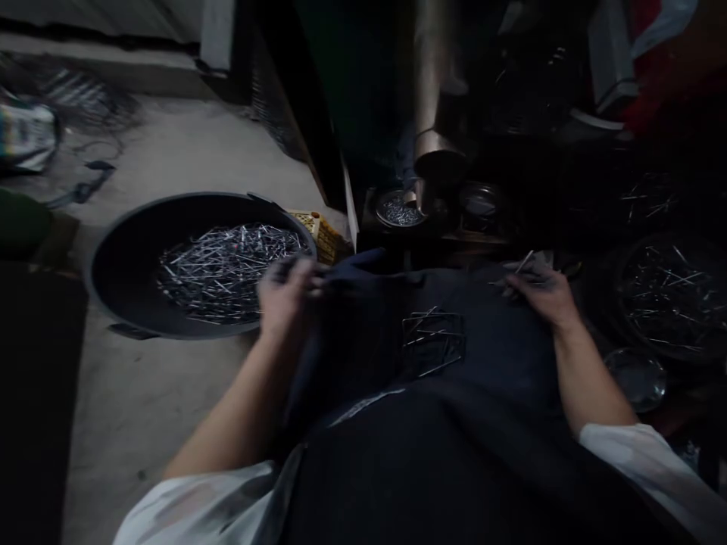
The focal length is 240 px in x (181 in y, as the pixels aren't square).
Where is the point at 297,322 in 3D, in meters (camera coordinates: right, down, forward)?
(-0.072, 0.077, 0.313)

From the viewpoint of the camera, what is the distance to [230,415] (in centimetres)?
30.5

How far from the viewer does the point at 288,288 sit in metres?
0.32

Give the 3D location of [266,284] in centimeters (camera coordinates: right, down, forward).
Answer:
(-11.0, 1.9, 33.3)

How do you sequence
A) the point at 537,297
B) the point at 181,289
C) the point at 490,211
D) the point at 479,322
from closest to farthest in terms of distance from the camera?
the point at 537,297 → the point at 479,322 → the point at 490,211 → the point at 181,289

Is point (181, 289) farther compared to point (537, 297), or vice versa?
point (181, 289)

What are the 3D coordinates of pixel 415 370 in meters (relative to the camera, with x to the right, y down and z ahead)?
(0.092, 0.228, 0.410)

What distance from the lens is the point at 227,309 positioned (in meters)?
0.77

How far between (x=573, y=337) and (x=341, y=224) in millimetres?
920

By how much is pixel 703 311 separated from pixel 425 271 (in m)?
0.65

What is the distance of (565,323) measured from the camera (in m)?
0.26

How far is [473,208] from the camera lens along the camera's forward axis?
696 millimetres

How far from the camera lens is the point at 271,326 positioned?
307 mm

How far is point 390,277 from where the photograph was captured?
0.40m

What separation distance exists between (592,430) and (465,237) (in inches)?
25.31

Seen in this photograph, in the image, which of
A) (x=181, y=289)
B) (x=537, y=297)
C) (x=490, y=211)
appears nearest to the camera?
(x=537, y=297)

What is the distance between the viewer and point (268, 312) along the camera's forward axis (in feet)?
1.03

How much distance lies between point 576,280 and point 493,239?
30.2 cm

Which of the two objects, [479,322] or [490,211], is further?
[490,211]

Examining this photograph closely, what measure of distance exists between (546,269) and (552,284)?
3.0cm

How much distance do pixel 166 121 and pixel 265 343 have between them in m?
1.29

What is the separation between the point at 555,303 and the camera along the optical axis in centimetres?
26.2
